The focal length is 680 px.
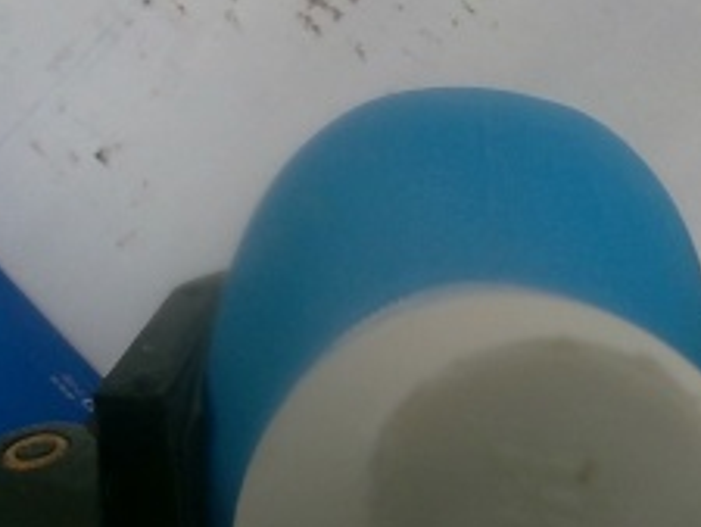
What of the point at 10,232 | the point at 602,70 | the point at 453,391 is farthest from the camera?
the point at 10,232

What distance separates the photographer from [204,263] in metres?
0.33

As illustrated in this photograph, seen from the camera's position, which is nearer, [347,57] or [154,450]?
[154,450]

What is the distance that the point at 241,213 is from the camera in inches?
12.75

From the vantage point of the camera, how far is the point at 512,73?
12.31 inches

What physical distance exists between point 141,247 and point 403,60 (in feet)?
0.50

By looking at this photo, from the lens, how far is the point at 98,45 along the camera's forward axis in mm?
325

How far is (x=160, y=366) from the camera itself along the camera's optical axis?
3.14 inches

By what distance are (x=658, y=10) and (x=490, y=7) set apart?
77 millimetres

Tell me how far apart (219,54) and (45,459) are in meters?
0.28

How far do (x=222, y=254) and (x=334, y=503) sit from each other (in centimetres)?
27.5

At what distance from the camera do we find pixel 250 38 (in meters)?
0.32

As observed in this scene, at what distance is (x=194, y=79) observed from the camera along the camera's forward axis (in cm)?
32.2

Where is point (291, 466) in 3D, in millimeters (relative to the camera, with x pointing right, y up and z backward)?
(-5, -18, -60)

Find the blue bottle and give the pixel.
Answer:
[450,226]

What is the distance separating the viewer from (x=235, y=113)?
1.056 ft

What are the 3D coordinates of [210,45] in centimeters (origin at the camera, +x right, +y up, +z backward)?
(-6.6, 10.3, -32.1)

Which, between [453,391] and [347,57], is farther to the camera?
[347,57]

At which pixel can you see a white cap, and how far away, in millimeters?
(512, 491), 58 millimeters
